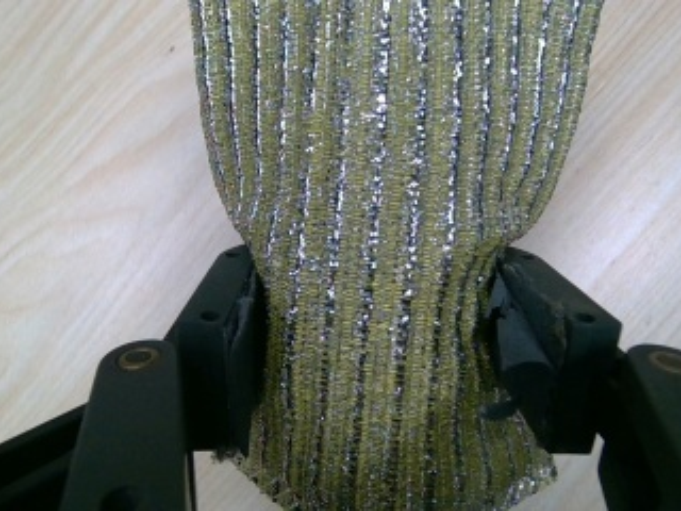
Please tell me the depth of the spot at (354,224) as seen from the camera. (in millimetres)
About 77mm.
Please tell me the depth of the spot at (381,245) as seen from the camera. (in millimetres)
About 77mm.
Please tell me the depth of the spot at (7,130) as seen from the camera. (in millimetres)
About 167mm.
Please tell me the depth of the spot at (356,443) as seen from the camera. (in millimetres)
About 82mm.
Please tell me the depth of the spot at (67,245) as seen from the camera. (in millimetres)
About 161mm.
Please tell me the depth of the spot at (679,58) as seen from the camera. (in millimetres)
About 155mm.
From this vantage point, how far off is the spot at (665,233)? (in millimetres)
About 149mm.
